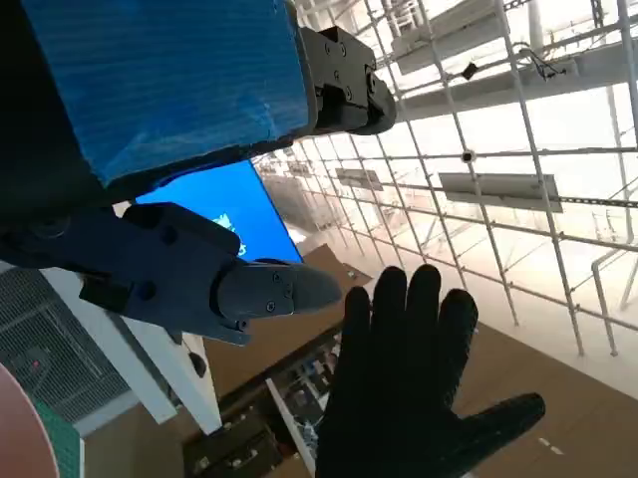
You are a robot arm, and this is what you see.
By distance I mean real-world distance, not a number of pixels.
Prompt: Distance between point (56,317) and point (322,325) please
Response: 2.8m.

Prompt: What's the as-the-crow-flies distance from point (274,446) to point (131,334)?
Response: 2.2m.

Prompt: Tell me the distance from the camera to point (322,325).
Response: 3.8m.

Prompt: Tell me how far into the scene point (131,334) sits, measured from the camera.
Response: 1.0m.

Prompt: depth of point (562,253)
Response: 3.0m.

